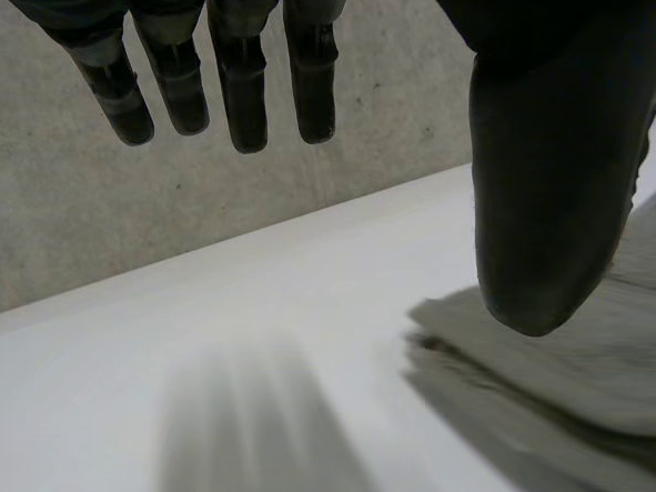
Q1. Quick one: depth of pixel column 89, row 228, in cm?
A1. Approximately 61.9 cm.

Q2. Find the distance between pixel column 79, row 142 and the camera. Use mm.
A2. Looks like 592 mm.

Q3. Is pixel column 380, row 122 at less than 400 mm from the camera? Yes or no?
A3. no

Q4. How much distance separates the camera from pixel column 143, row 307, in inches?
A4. Its depth is about 19.0 in.

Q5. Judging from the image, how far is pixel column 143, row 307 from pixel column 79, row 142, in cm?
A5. 27.3 cm or so.

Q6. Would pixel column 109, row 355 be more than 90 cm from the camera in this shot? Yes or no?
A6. no

